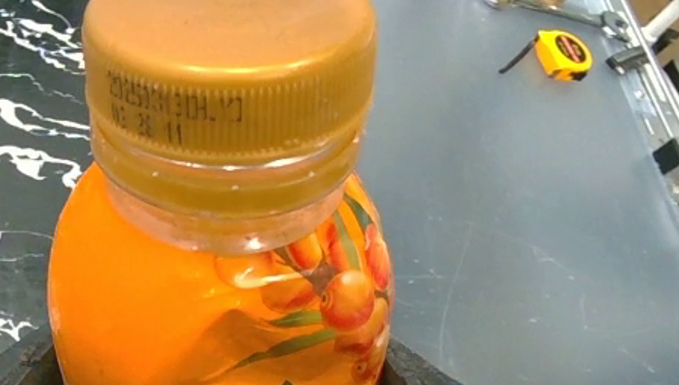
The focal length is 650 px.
The real-world distance between pixel <473, 373> and pixel <560, 30> is approximately 0.50m.
The real-world distance between pixel <304, 166> and pixel <610, 77> is approximately 0.81m.
The distance from the camera to pixel <560, 30> is 0.83m.
The camera is separated from pixel <21, 218> by 0.38m.
The camera is separated from pixel <565, 79> by 0.77m.
In this image, the depth of pixel <610, 77> is roughly 0.82m.
